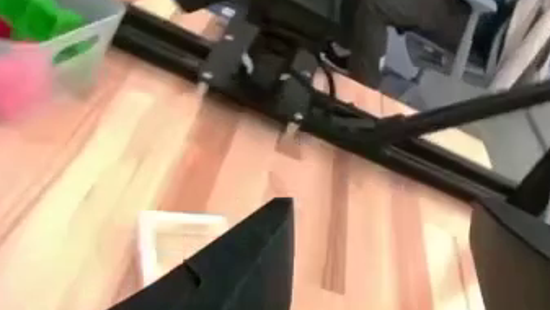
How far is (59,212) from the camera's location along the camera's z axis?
0.399 meters

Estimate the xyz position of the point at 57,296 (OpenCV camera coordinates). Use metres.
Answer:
(-0.133, 0.087, 0.351)

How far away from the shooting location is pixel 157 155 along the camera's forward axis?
0.485 metres

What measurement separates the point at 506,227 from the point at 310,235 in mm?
402

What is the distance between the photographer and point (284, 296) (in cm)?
9.4

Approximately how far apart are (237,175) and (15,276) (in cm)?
20.8

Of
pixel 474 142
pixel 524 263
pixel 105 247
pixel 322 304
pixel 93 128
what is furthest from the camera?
pixel 474 142

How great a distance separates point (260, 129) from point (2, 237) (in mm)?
277

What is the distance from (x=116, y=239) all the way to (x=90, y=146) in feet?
0.326

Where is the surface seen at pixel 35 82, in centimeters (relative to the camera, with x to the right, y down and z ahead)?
(-18.5, -5.7, 43.5)

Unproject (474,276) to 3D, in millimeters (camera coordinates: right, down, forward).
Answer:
(205, 126, 528)

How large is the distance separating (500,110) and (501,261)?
51.7cm

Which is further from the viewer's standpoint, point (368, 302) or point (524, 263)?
point (368, 302)

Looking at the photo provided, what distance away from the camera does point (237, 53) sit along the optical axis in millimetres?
627

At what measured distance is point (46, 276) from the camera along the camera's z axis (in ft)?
1.176

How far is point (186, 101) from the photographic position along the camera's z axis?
1.855 ft

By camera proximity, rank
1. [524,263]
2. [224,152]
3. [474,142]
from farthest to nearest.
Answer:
[474,142] → [224,152] → [524,263]

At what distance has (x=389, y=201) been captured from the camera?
1.878ft

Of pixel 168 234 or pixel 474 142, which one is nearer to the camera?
pixel 168 234

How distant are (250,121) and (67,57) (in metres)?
0.200

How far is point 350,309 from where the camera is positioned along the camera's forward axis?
17.01 inches

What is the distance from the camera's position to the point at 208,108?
571 millimetres

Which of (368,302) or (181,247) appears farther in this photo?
(368,302)
